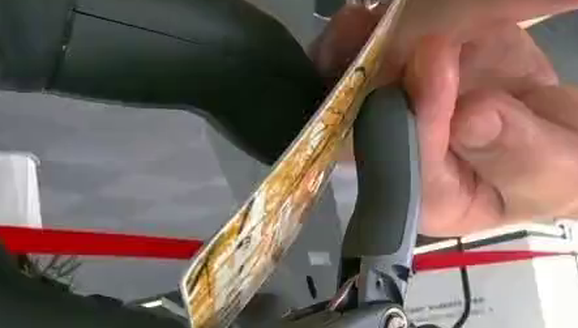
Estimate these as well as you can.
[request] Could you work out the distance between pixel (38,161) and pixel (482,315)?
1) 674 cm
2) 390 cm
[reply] 2
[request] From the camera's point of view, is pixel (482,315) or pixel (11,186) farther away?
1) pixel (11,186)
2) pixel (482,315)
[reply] 2
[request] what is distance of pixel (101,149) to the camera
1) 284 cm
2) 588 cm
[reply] 1
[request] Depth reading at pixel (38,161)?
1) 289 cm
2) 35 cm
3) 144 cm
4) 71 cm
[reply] 1
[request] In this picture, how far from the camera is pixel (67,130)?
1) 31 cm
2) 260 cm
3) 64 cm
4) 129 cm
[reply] 2
